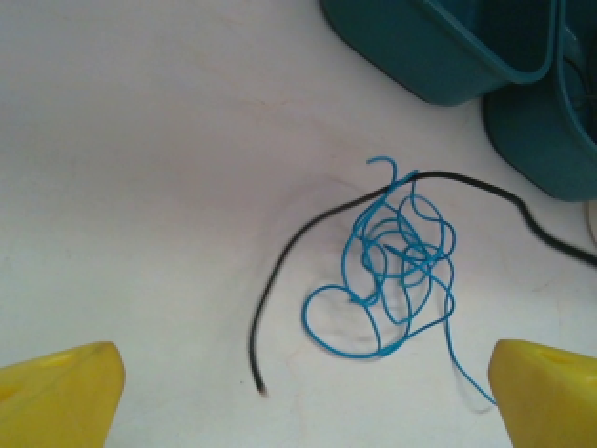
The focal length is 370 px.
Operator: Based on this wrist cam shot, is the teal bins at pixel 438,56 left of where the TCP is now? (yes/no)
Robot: No
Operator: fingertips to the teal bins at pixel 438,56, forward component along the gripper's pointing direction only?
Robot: 6.7 inches
